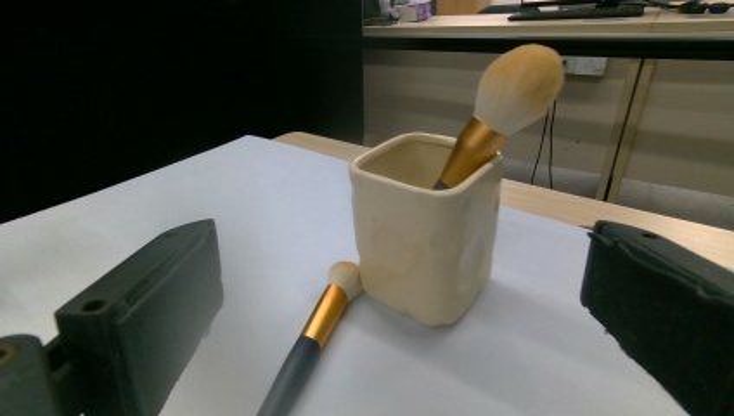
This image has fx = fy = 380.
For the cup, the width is 95mm.
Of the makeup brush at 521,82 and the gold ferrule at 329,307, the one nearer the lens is the makeup brush.
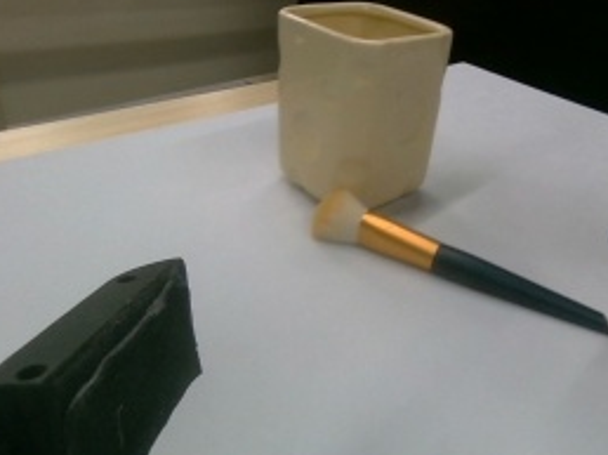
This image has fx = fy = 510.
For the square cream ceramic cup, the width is 95mm.
